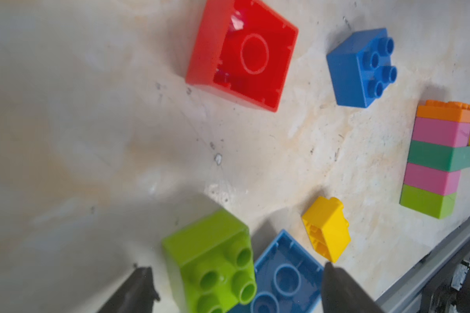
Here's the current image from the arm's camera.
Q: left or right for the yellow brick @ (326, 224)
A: Right.
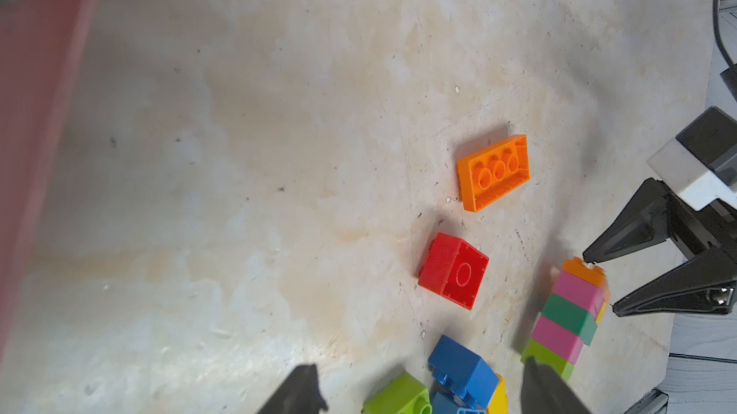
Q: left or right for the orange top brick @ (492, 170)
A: Right.
